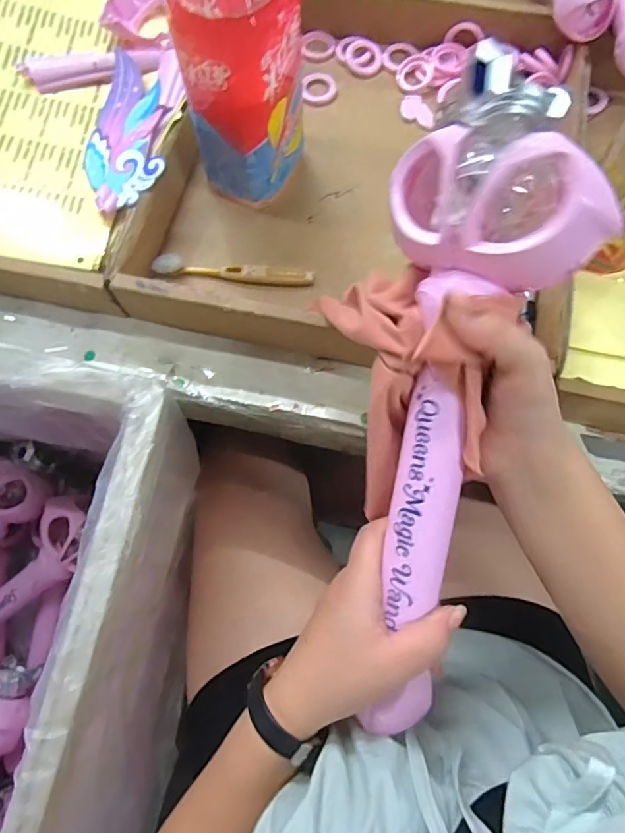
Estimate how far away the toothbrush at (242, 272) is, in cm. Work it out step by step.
Edge pixels: (151, 264), (314, 279)
Physical size across the line of sight ~ 14.3 cm
Size in the image = sqrt((314 - 151)**2 + (279 - 264)**2) = 164 px
Focal length ~ 530 px
Distance = focal length * physical size / size in the image = 530 * 14.3 / 164 = 46.2 cm
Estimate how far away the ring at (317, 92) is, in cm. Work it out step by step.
Edge pixels: (302, 89), (337, 89)
Physical size across the line of sight ~ 3.5 cm
Size in the image = 337 - 302 = 35 px
Distance = focal length * physical size / size in the image = 530 * 3.5 / 35 = 53.0 cm
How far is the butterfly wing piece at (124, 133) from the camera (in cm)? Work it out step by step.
Edge pixels: (140, 72), (98, 209)
Physical size across the line of sight ~ 12.5 cm
Size in the image = sqrt((140 - 98)**2 + (209 - 72)**2) = 143 px
Distance = focal length * physical size / size in the image = 530 * 12.5 / 143 = 46.3 cm
